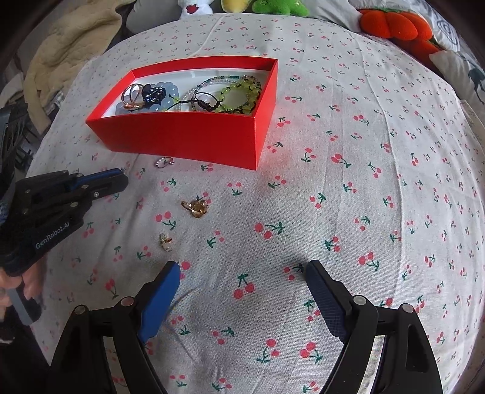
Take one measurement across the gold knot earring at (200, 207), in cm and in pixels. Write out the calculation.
Real size ≈ 1.6 cm
Endpoints: (187, 210), (208, 206)
Size in pixels = √((208 - 187)² + (210 - 206)²) = 21 px
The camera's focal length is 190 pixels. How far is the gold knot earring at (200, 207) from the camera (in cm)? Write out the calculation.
Depth = focal length × real size / size in pixels = 190 × 1.6 / 21 = 14.5 cm
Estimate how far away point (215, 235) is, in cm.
12.9
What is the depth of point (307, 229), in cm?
12.2
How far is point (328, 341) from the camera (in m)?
0.09
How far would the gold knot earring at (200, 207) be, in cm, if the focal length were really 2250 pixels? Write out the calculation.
Depth = focal length × real size / size in pixels = 2250 × 1.6 / 21 = 171.4 cm
